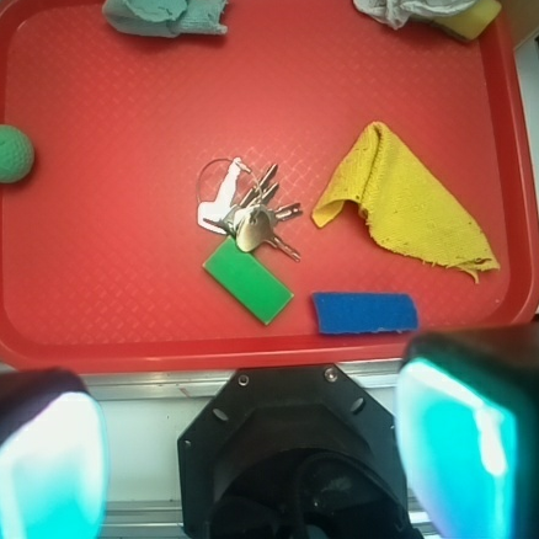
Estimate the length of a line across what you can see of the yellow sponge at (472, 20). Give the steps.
Real span ≈ 4.2 cm
Endpoints: (447, 32), (500, 8)
Apparent span = √((500 - 447)² + (32 - 8)²) = 58 px
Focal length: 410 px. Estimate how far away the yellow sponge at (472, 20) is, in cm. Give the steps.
Depth = focal length × real span / apparent span = 410 × 4.2 / 58 = 29.7 cm
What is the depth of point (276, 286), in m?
0.28
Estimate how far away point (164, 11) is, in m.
0.29
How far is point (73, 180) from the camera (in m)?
0.30
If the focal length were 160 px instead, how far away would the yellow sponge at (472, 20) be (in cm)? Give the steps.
Depth = focal length × real span / apparent span = 160 × 4.2 / 58 = 11.6 cm
